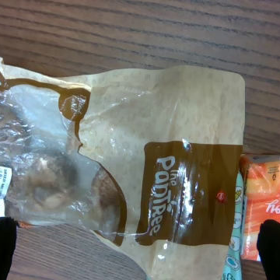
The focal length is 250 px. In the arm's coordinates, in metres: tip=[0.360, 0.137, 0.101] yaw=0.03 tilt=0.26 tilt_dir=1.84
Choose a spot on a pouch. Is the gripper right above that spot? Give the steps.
Pouch: at (117, 148)
Where the gripper would land: (145, 178)
Gap right in the image ≈ -0.017 m
Gap up in the image ≈ 0.018 m
Image right, in the arm's axes = (cos(yaw), sin(yaw)) = (cos(0.03), sin(0.03)) = (1.000, 0.030)
Image up, in the arm's axes = (-sin(yaw), cos(yaw)) = (-0.030, 1.000)
Move = gap right × image right + gap up × image up = -0.017 × (1.000, 0.030) + 0.018 × (-0.030, 1.000) = (-0.018, 0.017) m
Goal = tip + move = (0.360, 0.137) + (-0.018, 0.017) = (0.342, 0.154) m
Distance to move = √((-0.018)² + 0.017²) = 0.025 m
Lined up (within 0.02 m)? 0.025 ≥ 0.02, so no
